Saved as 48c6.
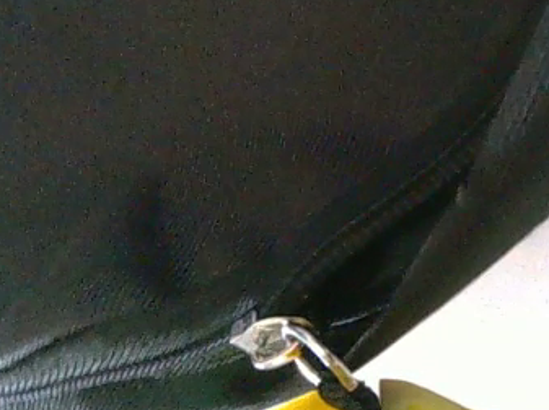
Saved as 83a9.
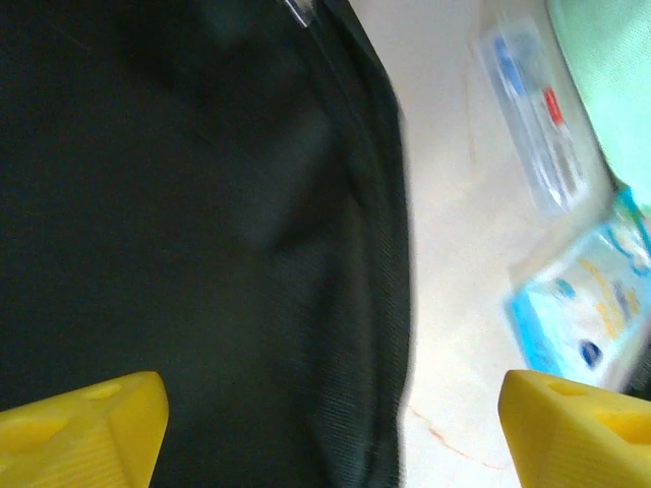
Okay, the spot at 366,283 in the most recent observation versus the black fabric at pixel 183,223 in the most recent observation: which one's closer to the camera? black fabric at pixel 183,223 in the most recent observation
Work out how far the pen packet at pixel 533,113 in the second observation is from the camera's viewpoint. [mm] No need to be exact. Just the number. 257
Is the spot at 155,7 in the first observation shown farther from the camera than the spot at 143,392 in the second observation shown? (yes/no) Yes.
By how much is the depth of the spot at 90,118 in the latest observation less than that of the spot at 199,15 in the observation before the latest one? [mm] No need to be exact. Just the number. 21
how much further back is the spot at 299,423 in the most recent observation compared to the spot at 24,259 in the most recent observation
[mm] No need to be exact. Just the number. 44
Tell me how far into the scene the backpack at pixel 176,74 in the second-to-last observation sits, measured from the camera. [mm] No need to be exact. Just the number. 165
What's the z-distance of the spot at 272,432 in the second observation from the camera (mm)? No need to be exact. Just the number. 164
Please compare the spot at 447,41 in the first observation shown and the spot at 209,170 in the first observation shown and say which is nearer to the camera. spot at 447,41 in the first observation shown
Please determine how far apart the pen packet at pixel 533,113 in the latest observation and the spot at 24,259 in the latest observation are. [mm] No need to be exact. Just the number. 280
